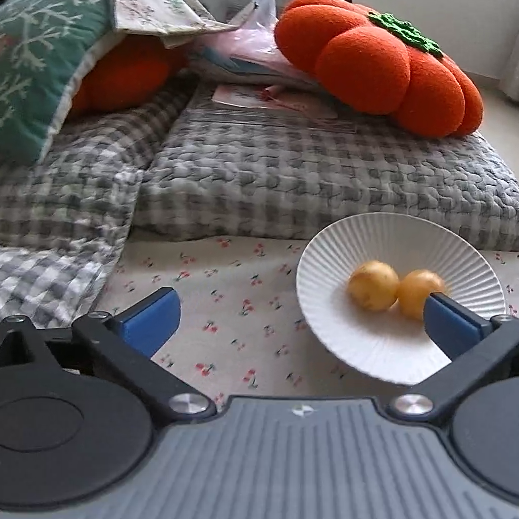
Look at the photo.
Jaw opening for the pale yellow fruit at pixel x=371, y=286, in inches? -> 2
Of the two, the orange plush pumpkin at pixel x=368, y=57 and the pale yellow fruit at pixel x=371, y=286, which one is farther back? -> orange plush pumpkin
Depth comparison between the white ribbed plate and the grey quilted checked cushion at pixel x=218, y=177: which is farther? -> grey quilted checked cushion
